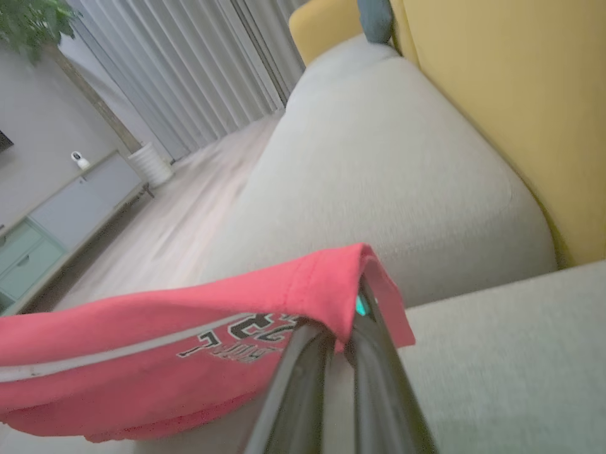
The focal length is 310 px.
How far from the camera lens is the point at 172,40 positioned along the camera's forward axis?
327.2cm

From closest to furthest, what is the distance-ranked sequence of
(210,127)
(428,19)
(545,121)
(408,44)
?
(545,121), (428,19), (408,44), (210,127)

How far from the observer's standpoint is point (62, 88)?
9.869 ft

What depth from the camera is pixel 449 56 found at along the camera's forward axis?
2.148ft

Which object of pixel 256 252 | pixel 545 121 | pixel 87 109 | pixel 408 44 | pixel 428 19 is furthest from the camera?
pixel 87 109

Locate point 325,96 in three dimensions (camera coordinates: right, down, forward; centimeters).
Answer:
(8.1, -45.6, 112.1)

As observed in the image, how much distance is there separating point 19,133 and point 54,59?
797 mm

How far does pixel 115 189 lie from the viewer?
266.7cm

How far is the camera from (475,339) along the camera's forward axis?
0.214 meters

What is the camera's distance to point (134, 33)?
327.6 centimetres

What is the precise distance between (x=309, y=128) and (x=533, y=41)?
0.617 metres

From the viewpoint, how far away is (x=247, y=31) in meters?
3.109

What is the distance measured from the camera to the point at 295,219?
517 millimetres

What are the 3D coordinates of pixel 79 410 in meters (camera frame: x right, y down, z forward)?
(-0.145, 0.119, 0.203)

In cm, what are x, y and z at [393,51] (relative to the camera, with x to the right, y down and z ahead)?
(39.5, -76.5, 137.1)

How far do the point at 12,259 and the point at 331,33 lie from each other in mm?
2463

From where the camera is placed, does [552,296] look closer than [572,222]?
Yes

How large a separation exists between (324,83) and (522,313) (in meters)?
1.309

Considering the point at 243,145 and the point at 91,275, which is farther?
the point at 243,145

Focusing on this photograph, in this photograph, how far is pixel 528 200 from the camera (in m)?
0.368

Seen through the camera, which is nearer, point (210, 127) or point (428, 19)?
point (428, 19)

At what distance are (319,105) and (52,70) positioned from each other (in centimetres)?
309.4

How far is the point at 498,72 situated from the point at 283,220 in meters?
0.386
